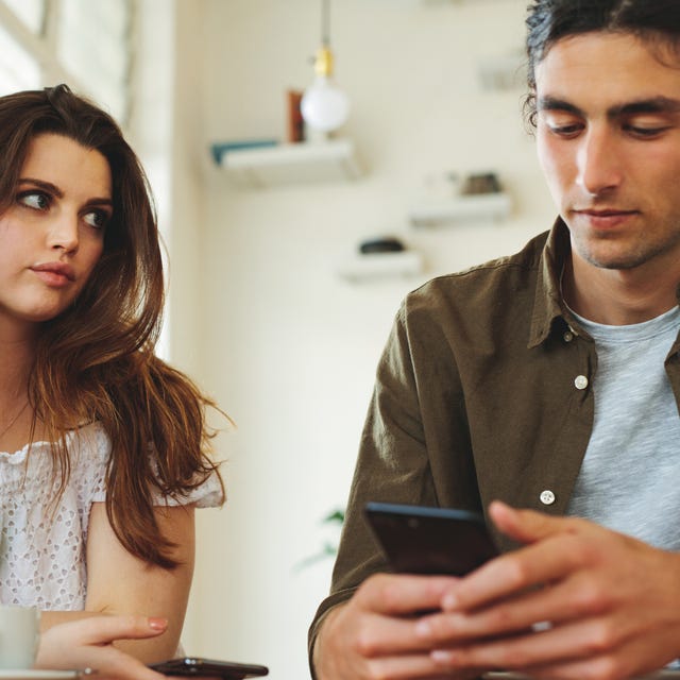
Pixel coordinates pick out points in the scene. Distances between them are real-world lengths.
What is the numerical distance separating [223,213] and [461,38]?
1.24m

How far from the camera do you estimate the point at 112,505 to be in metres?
1.62

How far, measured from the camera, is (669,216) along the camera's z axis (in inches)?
50.5

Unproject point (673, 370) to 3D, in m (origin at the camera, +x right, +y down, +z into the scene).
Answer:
(0.45, 0.04, 1.37)

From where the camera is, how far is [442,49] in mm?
4223

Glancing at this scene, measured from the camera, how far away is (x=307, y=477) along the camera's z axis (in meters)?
4.07

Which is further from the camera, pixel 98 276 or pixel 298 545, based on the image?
pixel 298 545

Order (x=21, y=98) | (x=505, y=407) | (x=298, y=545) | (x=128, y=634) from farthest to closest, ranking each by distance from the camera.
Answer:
1. (x=298, y=545)
2. (x=21, y=98)
3. (x=505, y=407)
4. (x=128, y=634)

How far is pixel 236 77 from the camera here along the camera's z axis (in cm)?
448

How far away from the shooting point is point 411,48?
426 cm

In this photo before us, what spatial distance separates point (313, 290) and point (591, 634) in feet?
11.3

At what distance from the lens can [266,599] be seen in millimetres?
4020

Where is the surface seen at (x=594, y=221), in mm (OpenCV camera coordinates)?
(318, -148, 1273)

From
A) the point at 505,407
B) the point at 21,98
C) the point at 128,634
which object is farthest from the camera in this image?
the point at 21,98

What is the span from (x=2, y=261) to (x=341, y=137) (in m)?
2.74

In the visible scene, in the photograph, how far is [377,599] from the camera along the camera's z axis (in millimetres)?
882

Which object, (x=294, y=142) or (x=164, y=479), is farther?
(x=294, y=142)

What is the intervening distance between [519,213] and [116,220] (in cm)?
243

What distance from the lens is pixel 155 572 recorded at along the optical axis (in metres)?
1.59

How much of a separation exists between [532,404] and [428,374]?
15 cm

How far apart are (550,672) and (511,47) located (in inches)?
142

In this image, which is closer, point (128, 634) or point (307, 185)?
point (128, 634)

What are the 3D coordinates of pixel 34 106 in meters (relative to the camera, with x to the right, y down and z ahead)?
(-0.54, -0.41, 1.80)
